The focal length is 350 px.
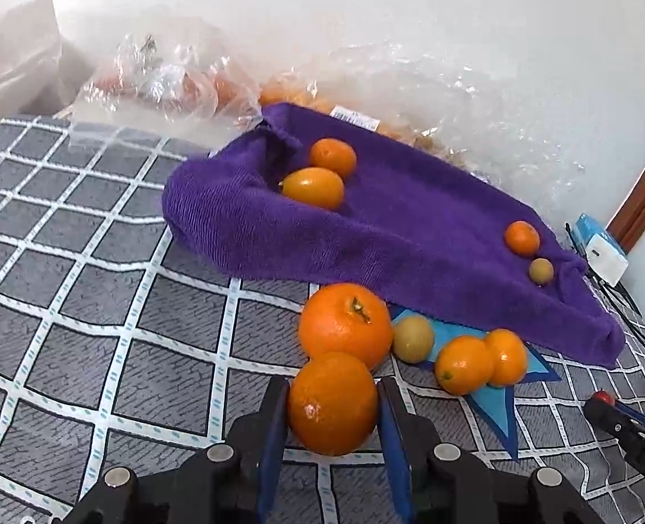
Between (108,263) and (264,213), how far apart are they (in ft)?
0.277

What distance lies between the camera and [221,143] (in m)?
0.269

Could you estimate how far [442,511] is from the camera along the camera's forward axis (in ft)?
0.189

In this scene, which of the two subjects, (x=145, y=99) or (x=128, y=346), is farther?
(x=145, y=99)

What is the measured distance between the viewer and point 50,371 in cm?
10.0

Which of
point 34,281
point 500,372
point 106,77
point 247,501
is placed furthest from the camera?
point 106,77

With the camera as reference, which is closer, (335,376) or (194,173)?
(335,376)

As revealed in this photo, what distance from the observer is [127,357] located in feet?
0.390

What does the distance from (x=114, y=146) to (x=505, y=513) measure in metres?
0.300

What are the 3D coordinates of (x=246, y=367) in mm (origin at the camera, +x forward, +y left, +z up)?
(137, 32, -44)

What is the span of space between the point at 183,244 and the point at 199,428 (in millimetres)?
99

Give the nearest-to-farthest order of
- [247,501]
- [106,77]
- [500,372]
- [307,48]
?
[247,501], [500,372], [106,77], [307,48]

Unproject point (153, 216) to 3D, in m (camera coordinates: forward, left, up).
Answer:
(0.187, 0.100, 0.029)

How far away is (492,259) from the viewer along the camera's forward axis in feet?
0.963

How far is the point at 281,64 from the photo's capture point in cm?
43.4

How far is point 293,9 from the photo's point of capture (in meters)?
0.385

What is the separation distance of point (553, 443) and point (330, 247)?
0.180 metres

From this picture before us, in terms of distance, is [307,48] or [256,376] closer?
[256,376]

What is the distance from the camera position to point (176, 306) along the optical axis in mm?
147

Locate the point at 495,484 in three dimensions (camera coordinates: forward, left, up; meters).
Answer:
(0.061, -0.041, -0.051)

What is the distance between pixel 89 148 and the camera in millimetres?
211

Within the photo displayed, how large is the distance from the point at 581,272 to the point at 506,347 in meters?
0.222

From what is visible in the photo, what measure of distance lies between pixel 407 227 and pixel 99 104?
0.287 meters
